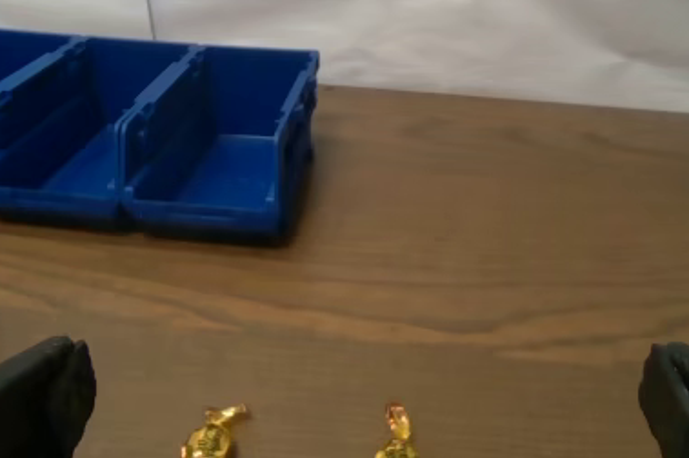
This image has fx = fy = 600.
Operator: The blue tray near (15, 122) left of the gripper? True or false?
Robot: True
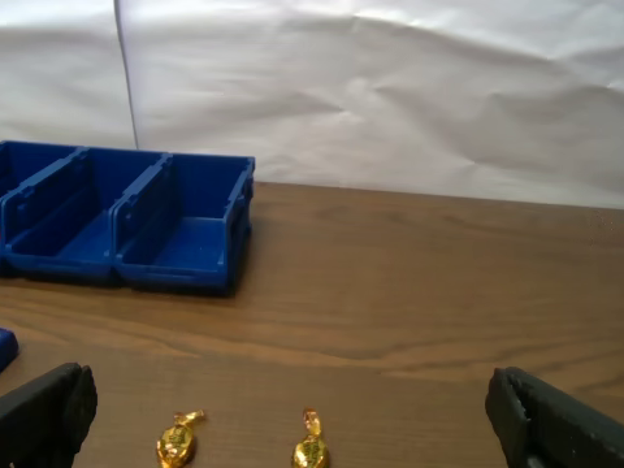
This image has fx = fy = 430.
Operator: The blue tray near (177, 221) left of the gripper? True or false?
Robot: True
